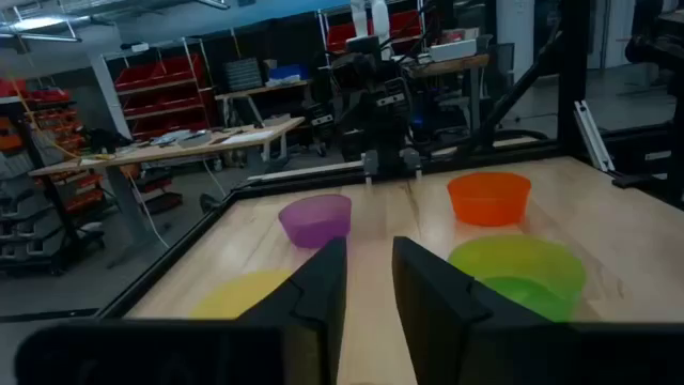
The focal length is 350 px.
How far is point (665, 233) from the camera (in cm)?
41.8
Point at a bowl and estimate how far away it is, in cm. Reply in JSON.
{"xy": [305, 228], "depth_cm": 52.1}
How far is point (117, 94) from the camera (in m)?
4.771
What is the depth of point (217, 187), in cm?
405.5
